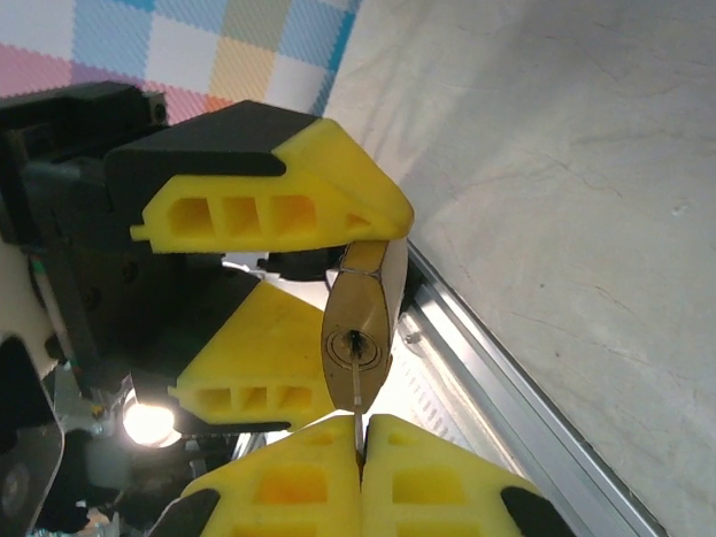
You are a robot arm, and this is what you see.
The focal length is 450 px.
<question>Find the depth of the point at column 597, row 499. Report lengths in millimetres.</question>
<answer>Roughly 320 millimetres</answer>
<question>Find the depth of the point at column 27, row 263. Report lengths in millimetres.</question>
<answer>Roughly 121 millimetres</answer>
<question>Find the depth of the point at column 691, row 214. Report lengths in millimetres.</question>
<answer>Roughly 281 millimetres</answer>
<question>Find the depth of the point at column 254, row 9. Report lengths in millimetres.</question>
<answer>Roughly 630 millimetres</answer>
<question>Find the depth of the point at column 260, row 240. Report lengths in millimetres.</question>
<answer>Roughly 109 millimetres</answer>
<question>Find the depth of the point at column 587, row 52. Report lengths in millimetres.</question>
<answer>Roughly 342 millimetres</answer>
